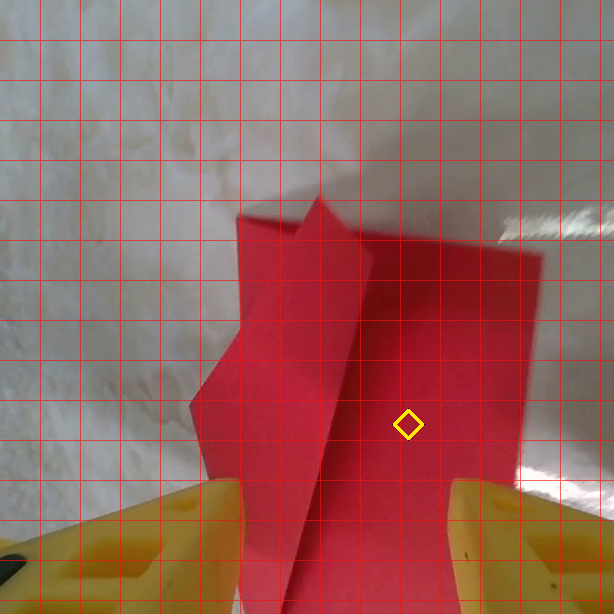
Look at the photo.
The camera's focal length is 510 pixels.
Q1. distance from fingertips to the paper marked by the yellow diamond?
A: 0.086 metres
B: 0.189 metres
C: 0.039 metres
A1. C

